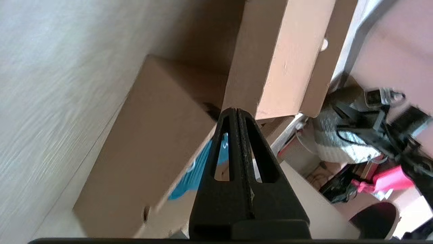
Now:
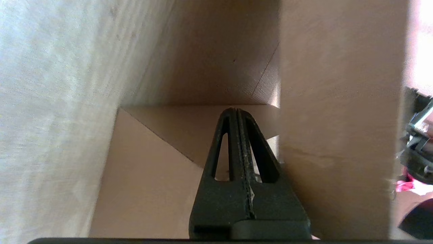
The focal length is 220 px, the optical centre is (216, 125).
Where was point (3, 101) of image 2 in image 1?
[88, 40]
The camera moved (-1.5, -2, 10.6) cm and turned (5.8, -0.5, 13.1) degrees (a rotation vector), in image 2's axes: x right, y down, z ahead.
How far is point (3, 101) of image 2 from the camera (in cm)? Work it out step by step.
In image 1: (88, 40)
Lens distortion: small
Without the rotation = (88, 40) rotated by (-5.8, 0.5, -13.1) degrees = (81, 94)
Shift in x = 81 - 3 = 78 px
Pixels from centre = 81 - 216 = -135 px
Depth = (focal length * move right - pixels from centre * move ahead) / shift = (220 * (-1.5) - (-135) * 10.6) / 78 = (-330 - (-1431)) / 78 = 1101 / 78 = 14.1 cm
